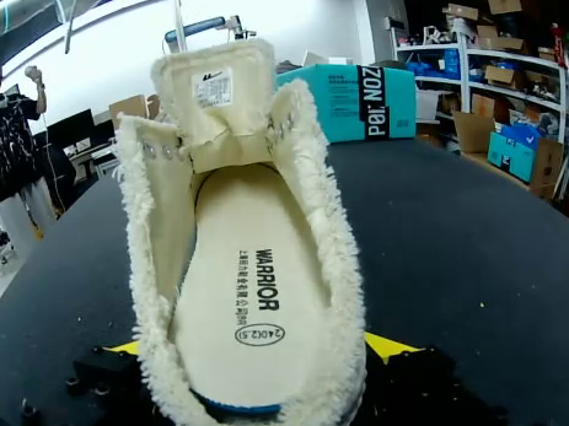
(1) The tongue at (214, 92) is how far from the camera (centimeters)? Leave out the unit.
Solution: 16.4
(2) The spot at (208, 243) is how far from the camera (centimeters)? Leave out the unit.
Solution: 13.2
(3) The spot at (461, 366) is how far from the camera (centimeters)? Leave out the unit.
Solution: 8.1
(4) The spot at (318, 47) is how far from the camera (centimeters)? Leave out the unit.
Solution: 307.1
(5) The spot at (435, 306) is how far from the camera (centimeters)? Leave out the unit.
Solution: 11.6
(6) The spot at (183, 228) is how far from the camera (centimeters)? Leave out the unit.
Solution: 12.1
